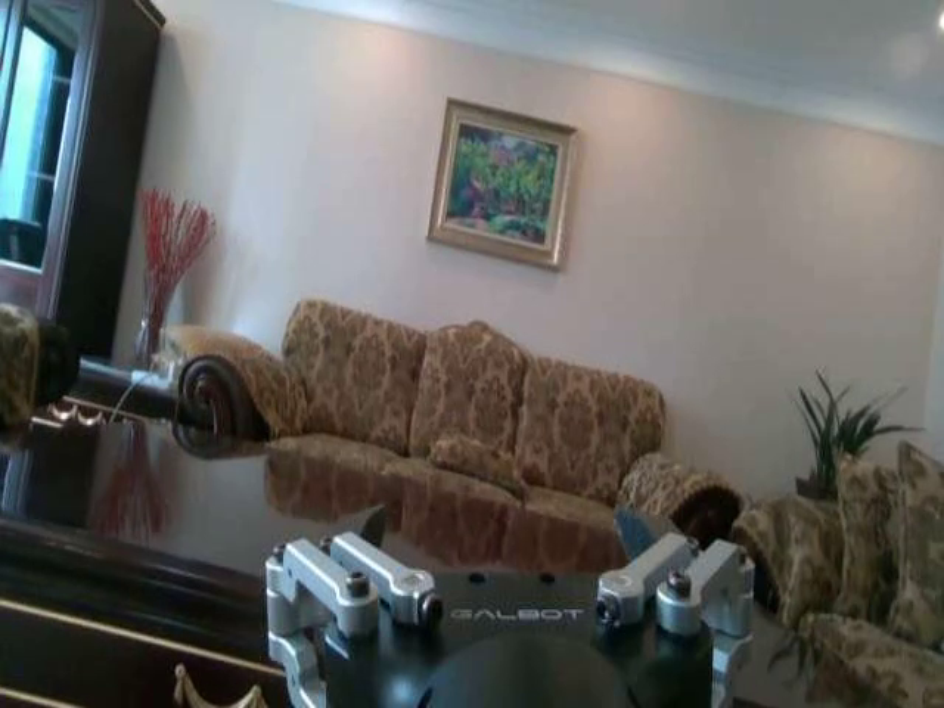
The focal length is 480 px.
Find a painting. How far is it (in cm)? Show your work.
Position in the image: (503, 177)
Edges: (438, 175), (567, 193)
Apparent size = √((567 − 438)² + (193 − 175)²) = 130 px
Real size ≈ 77.4 cm
Depth = focal length × real size ÷ apparent size = 480 × 77.4 ÷ 130 = 285.8 cm
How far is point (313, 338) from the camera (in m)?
2.548
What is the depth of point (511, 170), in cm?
288.2
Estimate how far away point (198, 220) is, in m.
2.852
